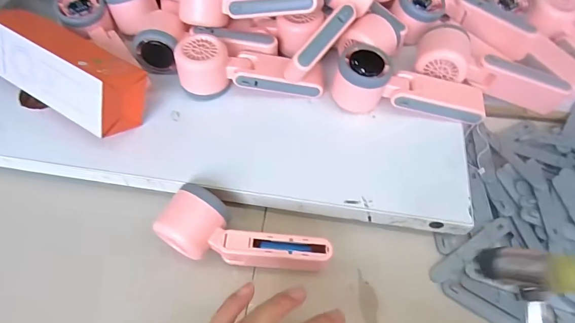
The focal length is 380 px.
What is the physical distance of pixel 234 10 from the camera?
0.43m

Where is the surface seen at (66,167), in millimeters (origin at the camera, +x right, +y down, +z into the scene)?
(-231, 6, 395)

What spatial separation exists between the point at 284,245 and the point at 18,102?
35.5cm

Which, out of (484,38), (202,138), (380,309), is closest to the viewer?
(380,309)

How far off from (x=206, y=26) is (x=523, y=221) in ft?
1.30

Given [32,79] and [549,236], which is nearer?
[549,236]

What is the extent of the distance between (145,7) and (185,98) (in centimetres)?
13.5

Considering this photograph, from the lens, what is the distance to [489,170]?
0.40 meters

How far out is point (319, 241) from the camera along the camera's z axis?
34.6cm

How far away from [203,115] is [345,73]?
16.9cm

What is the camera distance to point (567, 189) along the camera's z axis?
1.243ft

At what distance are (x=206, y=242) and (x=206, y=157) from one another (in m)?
0.11

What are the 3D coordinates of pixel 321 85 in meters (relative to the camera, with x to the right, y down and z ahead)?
(0.039, -0.088, 0.439)

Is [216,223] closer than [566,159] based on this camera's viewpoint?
Yes

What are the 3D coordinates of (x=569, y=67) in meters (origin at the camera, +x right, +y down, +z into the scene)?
(0.341, -0.114, 0.459)

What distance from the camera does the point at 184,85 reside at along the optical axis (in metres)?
0.43

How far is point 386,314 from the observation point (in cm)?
34.9

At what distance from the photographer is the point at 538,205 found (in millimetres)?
374

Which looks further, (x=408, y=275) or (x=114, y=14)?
(x=114, y=14)

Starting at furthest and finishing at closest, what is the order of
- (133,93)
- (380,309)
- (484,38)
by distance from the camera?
1. (484,38)
2. (133,93)
3. (380,309)

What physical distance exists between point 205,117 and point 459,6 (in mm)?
350

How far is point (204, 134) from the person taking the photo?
0.44 metres

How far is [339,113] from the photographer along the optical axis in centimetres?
43.7
